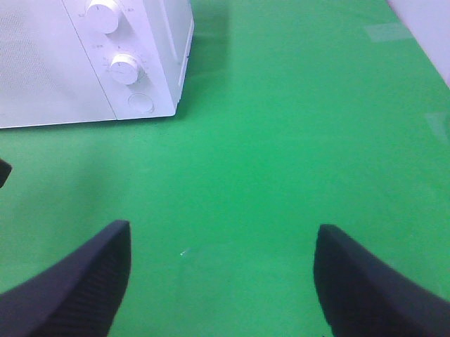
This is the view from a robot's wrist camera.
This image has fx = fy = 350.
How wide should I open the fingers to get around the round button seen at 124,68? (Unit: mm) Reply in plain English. Close to 37 mm.
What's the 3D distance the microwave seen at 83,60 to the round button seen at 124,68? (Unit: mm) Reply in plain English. The distance is about 58 mm.
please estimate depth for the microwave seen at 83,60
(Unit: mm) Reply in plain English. 460 mm, roughly.
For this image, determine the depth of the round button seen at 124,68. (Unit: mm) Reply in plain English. I'd estimate 450 mm.
